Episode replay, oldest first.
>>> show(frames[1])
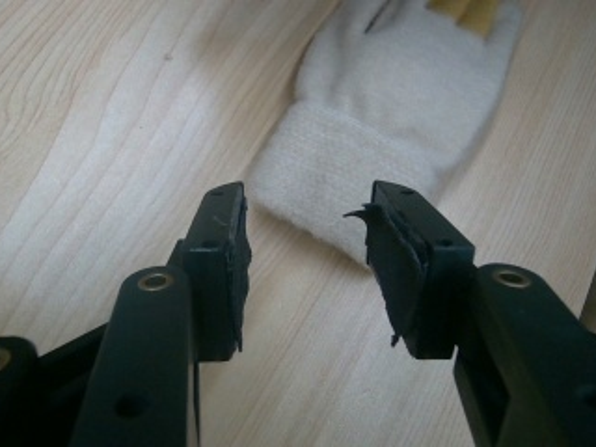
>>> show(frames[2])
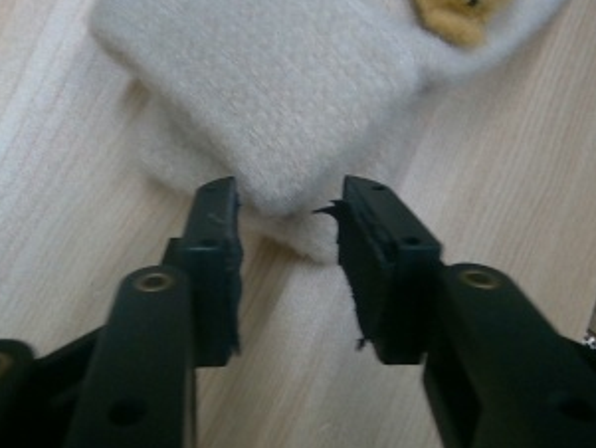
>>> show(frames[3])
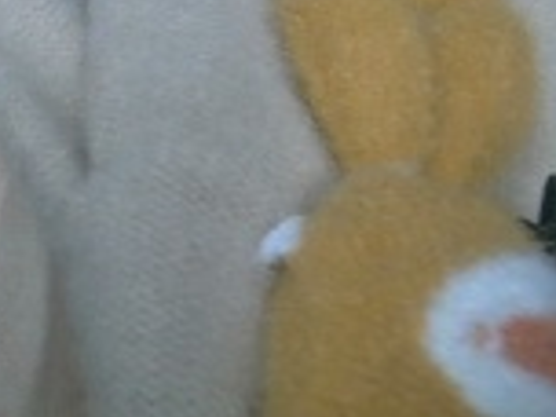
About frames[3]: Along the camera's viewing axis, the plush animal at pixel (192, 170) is 7.4 cm out.
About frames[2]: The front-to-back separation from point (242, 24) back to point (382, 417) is 2.4 cm.
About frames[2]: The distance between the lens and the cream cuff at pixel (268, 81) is 11.1 cm.
